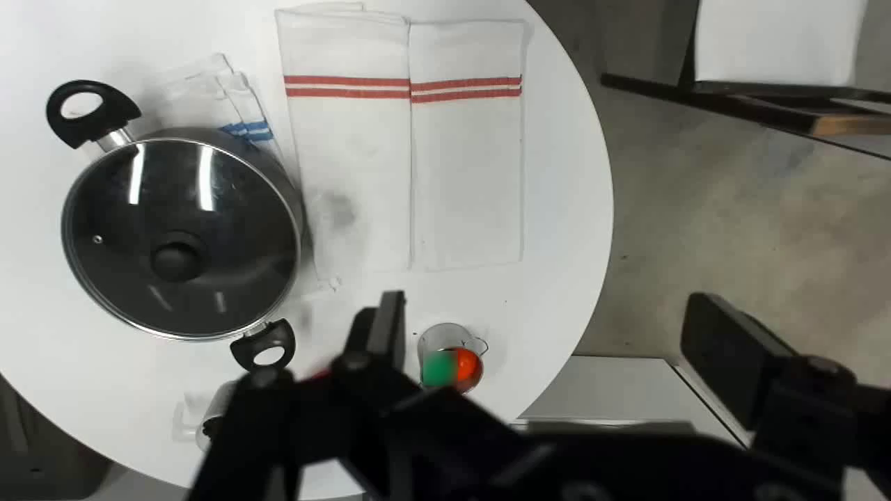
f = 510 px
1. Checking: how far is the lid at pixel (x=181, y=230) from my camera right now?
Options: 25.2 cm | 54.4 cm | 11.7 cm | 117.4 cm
54.4 cm
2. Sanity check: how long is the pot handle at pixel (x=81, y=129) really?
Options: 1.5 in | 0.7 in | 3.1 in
3.1 in
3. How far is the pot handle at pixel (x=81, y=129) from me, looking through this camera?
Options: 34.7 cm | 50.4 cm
50.4 cm
